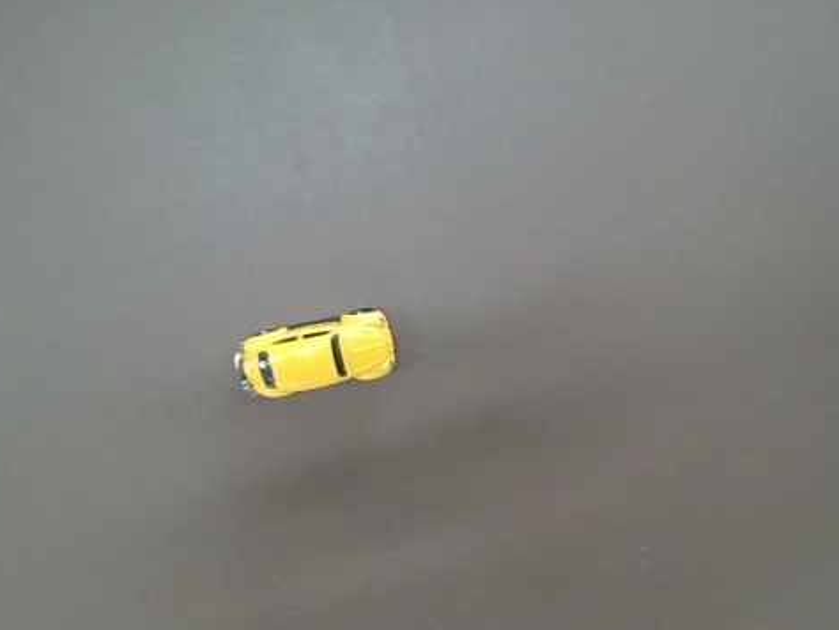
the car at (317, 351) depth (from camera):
0.463 metres
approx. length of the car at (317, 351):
0.110 metres
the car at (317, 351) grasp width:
0.044 metres
